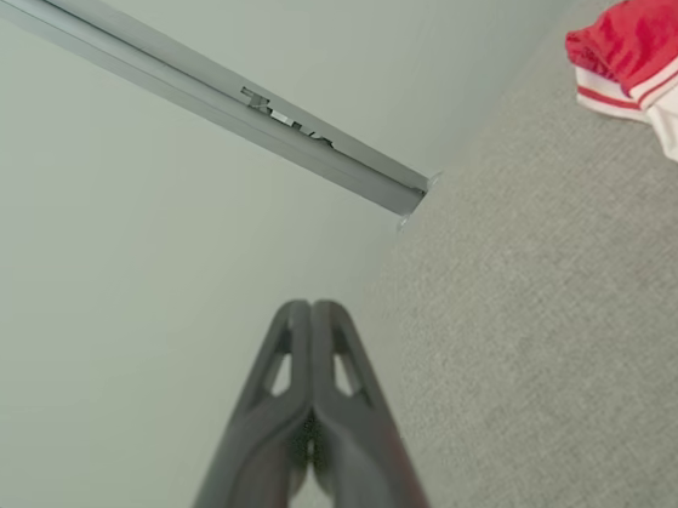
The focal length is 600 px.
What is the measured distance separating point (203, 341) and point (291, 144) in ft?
1.181

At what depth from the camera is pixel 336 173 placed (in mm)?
767

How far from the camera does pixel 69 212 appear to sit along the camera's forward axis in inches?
30.89

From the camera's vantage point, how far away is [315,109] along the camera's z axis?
71.4cm

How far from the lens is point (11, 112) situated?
705 millimetres

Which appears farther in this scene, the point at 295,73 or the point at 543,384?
the point at 295,73

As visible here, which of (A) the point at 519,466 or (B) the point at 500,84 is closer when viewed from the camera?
(A) the point at 519,466

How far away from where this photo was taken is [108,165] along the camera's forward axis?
2.450 feet

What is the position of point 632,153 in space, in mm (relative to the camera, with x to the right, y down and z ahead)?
(122, -42, 253)

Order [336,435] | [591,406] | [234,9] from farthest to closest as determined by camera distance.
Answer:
[234,9] > [591,406] > [336,435]

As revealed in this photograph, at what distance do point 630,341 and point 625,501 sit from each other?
0.180 feet

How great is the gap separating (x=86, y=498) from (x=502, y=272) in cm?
116.1

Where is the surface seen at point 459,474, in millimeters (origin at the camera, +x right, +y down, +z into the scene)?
(53, 97, 259)

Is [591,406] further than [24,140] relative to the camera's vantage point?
No

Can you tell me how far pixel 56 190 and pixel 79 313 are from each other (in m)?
0.211

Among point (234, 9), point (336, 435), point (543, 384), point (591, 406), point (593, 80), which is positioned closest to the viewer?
point (336, 435)

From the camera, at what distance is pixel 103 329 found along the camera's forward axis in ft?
2.961

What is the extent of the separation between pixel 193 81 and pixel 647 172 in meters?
0.569

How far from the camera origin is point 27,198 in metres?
0.770

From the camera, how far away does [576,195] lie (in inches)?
10.73

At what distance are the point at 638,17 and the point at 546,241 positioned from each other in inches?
3.93

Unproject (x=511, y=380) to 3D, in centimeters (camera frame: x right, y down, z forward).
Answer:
(7.4, 5.4, 25.5)

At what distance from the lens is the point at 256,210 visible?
789 mm
